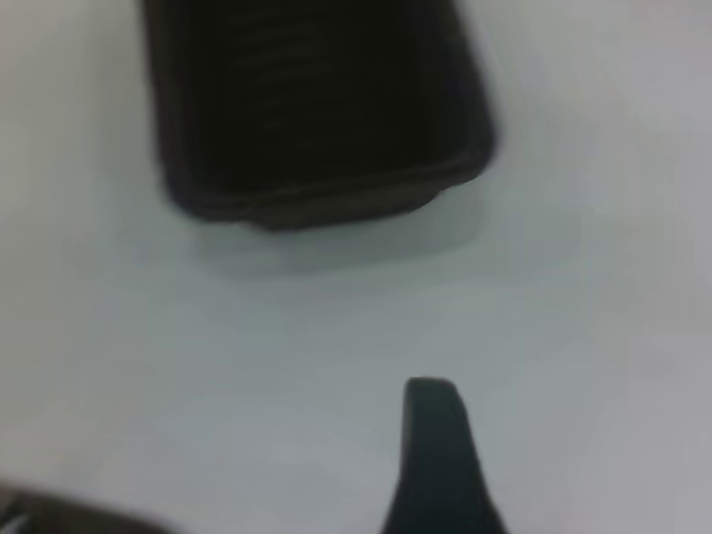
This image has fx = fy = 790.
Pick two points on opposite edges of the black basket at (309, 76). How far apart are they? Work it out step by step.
Real size ~ 19.0 cm
Edges: (150, 82), (471, 45)
Apparent size = sqrt((471 - 150)**2 + (82 - 45)**2) = 323 px
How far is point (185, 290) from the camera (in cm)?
52.7
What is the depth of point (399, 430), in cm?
47.6
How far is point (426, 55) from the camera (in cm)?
51.9
